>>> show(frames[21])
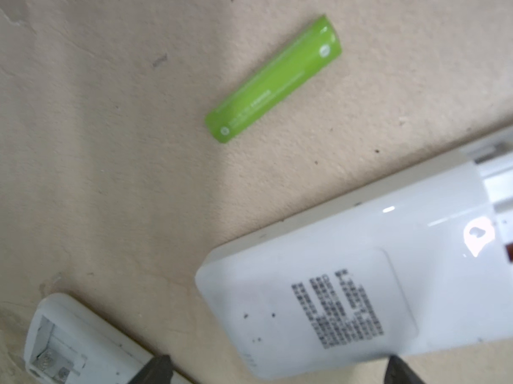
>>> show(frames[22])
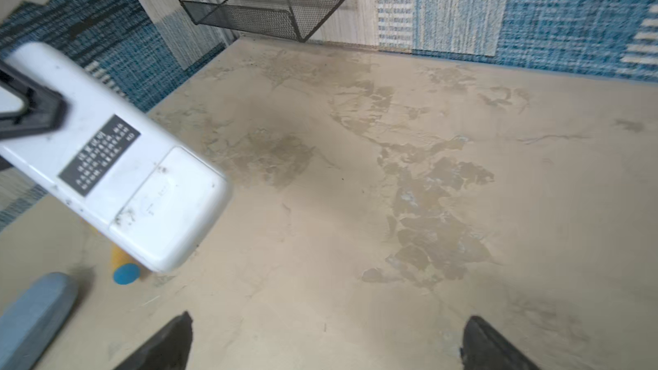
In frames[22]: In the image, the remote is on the left.
